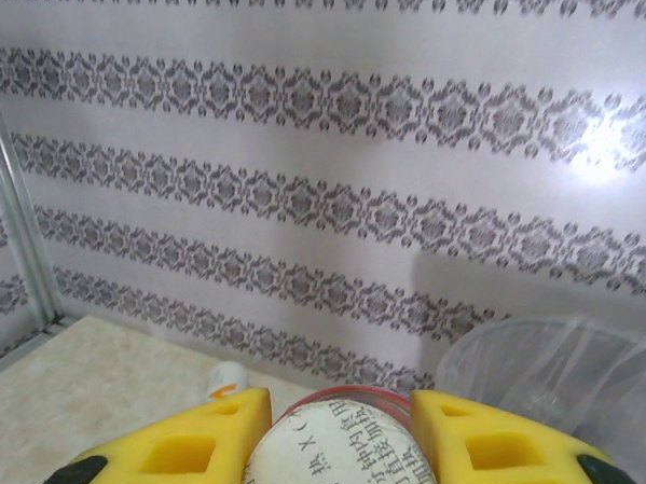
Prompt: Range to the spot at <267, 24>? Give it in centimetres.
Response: ~50.2 centimetres

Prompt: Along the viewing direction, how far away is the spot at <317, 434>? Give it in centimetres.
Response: ~7.3 centimetres

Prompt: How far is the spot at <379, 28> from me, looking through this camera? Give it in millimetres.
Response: ~459 millimetres

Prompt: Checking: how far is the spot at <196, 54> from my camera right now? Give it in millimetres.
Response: ~551 millimetres

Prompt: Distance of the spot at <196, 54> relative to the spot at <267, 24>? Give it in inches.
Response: ~4.4 inches

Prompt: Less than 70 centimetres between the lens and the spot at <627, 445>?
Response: Yes

